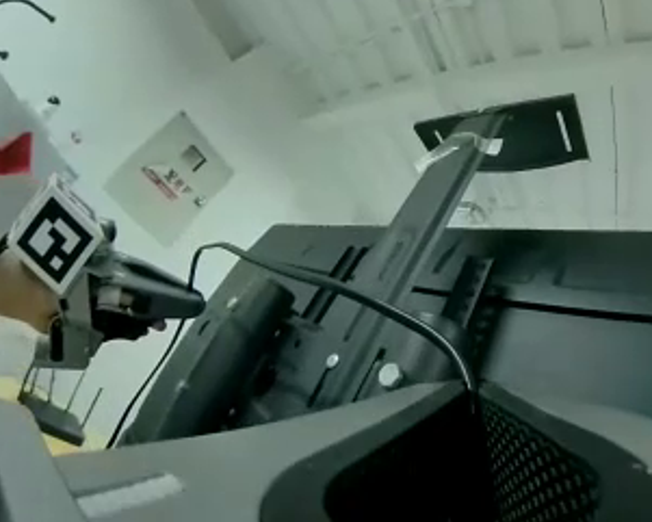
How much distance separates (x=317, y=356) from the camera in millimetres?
289

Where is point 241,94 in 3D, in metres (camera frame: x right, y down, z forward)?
(-0.585, -1.006, 2.032)

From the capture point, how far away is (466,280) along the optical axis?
0.30 metres

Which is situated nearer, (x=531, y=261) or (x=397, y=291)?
(x=397, y=291)

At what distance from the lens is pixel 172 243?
1907 mm

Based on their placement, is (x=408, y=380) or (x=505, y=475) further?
(x=408, y=380)

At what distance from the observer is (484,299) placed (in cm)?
29.4

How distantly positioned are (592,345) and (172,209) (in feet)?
6.60

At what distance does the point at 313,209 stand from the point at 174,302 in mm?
2203

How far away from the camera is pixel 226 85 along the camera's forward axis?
196.9cm

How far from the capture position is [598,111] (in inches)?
40.41

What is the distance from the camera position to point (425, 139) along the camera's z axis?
0.48 metres

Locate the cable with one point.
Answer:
(349, 293)

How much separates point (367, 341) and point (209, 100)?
2.07 m

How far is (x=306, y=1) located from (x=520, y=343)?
2077 mm

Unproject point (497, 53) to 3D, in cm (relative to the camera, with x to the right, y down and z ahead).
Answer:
(70.6, -97.0, 117.9)

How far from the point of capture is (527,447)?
68 mm

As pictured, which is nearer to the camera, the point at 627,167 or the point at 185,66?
the point at 627,167
